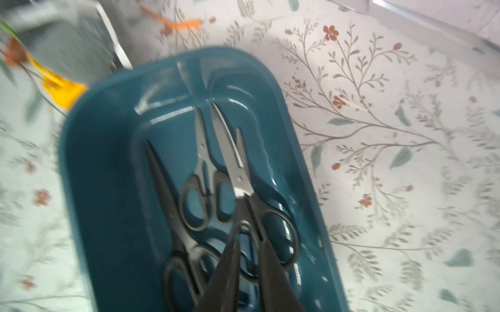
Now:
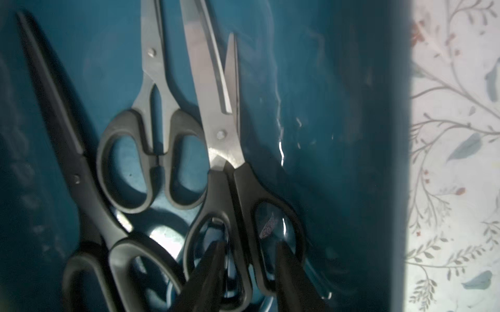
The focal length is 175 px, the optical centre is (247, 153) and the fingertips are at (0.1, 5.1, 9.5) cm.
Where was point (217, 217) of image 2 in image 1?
[243, 224]
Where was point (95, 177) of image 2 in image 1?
[179, 213]
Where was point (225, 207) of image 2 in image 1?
[247, 218]
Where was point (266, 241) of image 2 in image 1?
[275, 240]
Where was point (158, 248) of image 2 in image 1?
[214, 249]
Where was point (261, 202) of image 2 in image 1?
[267, 213]
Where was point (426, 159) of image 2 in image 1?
[374, 171]
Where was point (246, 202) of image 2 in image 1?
[258, 214]
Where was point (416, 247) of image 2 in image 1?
[390, 235]
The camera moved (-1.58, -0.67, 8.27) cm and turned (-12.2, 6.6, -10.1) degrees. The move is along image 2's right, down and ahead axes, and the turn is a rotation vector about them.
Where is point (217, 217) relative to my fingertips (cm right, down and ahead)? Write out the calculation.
Match in image 1: (243, 224)
Lens distortion: small
Without the rotation = (243, 224) rotated by (12.2, -6.6, 10.1) degrees = (215, 181)
Disparity in y = 181 - 217 = -36 px
Pixels from centre = 181 - 153 = 28 px
Depth = (focal length * move down - pixels from centre * move ahead) / disparity = (175 * (-0.67) - 28 * 8.27) / (-36) = (-117.25 - 231.56) / (-36) = -348.81 / (-36) = 9.7 cm
Right of the camera ≈ -1.6 cm
Down from the camera ≈ 3.3 cm
From the fingertips = (right, down, depth) - fingertips = (-1.6, 3.3, 9.7) - (0.1, 5.1, 9.5) = (-1.7, -1.8, 0.2) cm
Would closing now pinch that exact spot? maybe
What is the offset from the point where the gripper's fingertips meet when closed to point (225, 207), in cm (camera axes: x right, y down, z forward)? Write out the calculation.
Match in image 1: (247, 218)
Lens distortion: small, but non-square pixels can throw off triangulation
Depth ≈ 10.0 cm
Right of the camera ≈ -1.2 cm
Down from the camera ≈ 2.9 cm
From the fingertips = (right, down, depth) - fingertips = (-1.2, 2.9, 10.0) - (0.1, 5.1, 9.5) = (-1.3, -2.2, 0.5) cm
Would closing now pinch that exact spot? maybe
